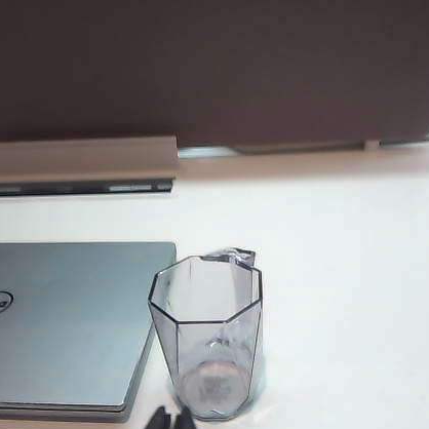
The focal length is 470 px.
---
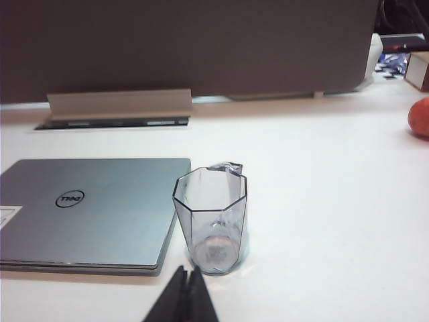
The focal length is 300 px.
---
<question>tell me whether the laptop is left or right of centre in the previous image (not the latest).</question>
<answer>left</answer>
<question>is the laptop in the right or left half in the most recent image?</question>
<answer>left</answer>
